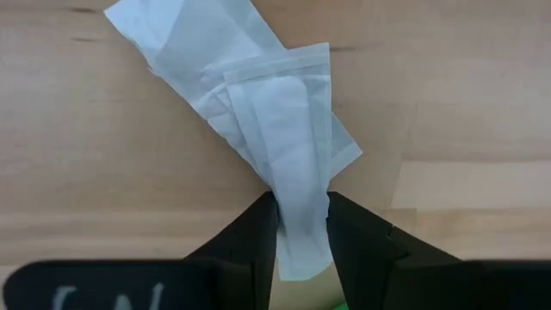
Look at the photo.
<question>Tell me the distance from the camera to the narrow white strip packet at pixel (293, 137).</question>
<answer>0.090 m.</answer>
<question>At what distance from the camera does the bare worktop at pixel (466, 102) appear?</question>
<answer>0.094 m.</answer>
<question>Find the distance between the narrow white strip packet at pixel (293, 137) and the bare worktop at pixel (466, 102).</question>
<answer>0.061 m.</answer>
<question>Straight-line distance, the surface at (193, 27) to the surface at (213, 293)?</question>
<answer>0.067 m.</answer>
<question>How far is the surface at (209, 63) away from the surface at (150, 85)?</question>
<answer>0.021 m.</answer>
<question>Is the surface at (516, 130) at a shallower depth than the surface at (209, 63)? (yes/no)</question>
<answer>No.</answer>
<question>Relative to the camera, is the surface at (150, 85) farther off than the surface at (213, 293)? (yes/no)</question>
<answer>Yes.</answer>
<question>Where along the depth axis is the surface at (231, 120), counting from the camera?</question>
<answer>0.088 m.</answer>
